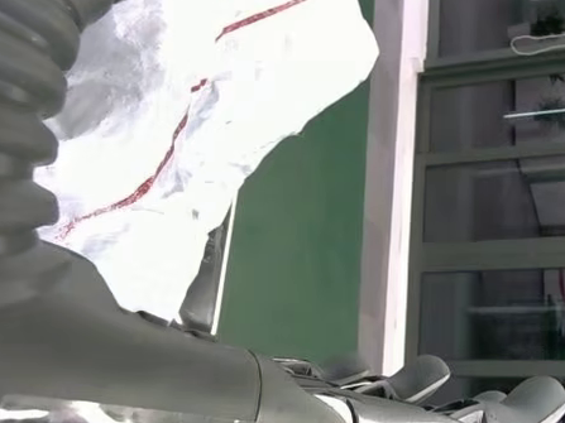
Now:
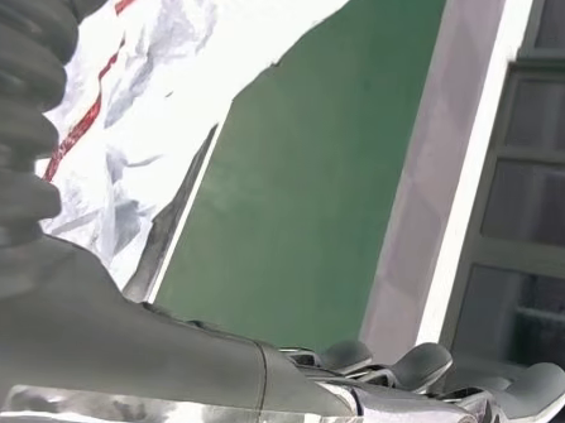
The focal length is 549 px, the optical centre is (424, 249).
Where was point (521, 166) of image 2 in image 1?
[448, 170]
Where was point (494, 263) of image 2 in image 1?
[441, 267]
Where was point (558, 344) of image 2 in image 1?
[514, 337]
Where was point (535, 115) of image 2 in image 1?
[451, 120]
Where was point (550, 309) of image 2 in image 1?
[503, 301]
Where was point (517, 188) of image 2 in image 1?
[449, 192]
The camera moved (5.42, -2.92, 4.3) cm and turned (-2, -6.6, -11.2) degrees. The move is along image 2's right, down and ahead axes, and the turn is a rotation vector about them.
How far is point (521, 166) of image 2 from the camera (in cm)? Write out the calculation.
In image 1: (448, 170)
Lens distortion: small
With the camera's turn undone = (448, 170) rotated by (2, 6.6, 11.2) degrees = (529, 162)
Parallax in x = 529 - 521 = 8 px, too small to triangulate
Depth by eye ≈ 312.1 cm
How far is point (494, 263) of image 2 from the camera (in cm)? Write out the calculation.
In image 1: (441, 267)
Lens distortion: small
With the camera's turn undone = (441, 267) rotated by (2, 6.6, 11.2) degrees = (502, 257)
Parallax in x = 502 - 494 = 8 px, too small to triangulate
Depth by eye ≈ 296.1 cm
